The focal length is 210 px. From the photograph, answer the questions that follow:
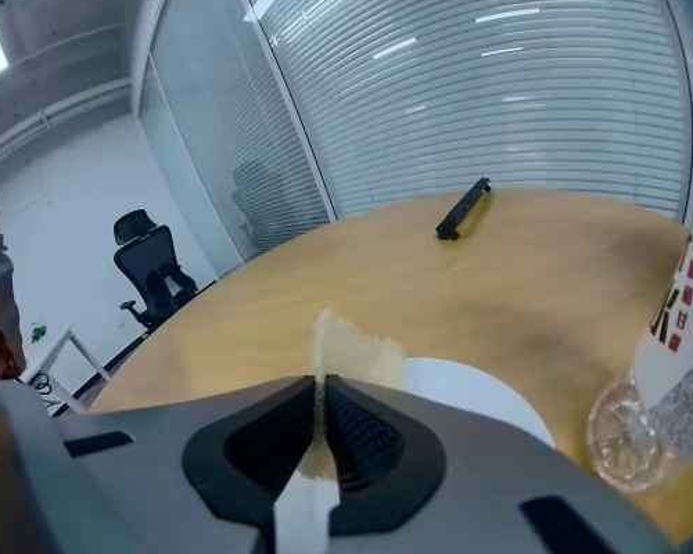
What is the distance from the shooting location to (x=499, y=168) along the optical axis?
16.56 inches

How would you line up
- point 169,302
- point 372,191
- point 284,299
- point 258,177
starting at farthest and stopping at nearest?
1. point 169,302
2. point 258,177
3. point 372,191
4. point 284,299

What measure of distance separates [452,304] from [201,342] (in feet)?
1.054

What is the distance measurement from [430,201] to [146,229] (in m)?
1.894

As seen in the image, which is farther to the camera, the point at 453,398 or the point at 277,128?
the point at 277,128

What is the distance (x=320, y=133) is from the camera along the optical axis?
62.1cm

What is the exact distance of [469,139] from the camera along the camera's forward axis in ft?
1.387

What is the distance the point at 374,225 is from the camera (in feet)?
1.449

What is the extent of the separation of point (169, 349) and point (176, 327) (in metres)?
0.075

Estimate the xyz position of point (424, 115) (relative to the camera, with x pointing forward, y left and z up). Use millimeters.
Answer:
(442, -206, 404)

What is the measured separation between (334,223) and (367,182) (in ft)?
0.707

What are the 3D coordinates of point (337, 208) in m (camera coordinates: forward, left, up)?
(0.785, 0.032, 0.265)

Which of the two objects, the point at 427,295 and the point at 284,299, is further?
the point at 284,299

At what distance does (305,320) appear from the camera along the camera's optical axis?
0.233 metres

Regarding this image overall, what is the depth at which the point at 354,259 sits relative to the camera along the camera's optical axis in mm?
331

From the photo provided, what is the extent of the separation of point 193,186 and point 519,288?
201.0cm

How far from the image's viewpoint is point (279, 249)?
0.511m

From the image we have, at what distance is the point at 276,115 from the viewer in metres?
0.653

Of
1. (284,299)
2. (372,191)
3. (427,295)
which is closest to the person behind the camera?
(427,295)

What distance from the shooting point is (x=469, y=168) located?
46.5 cm

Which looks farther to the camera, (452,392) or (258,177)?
(258,177)

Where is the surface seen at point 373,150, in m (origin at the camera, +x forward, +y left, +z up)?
(0.572, -0.086, 0.377)

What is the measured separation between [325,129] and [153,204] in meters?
2.468
